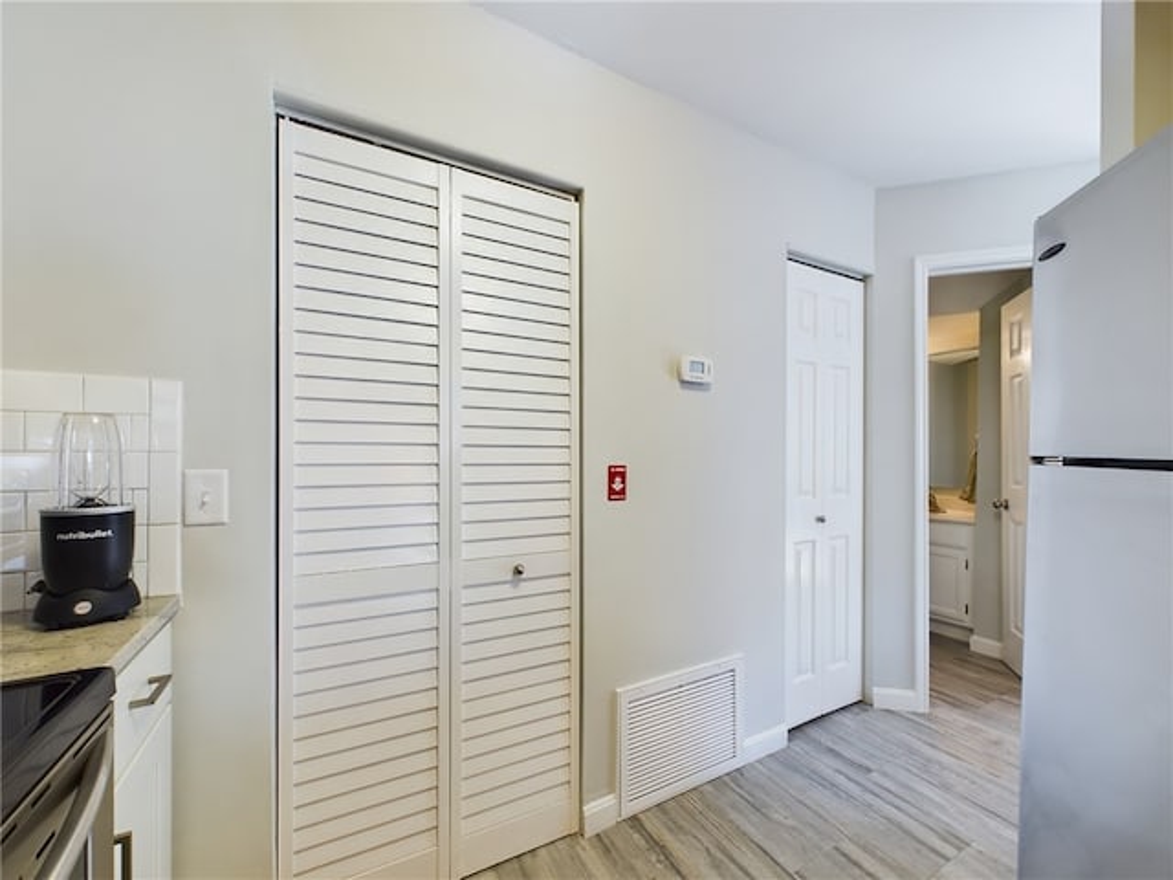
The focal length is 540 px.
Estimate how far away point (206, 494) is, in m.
1.276
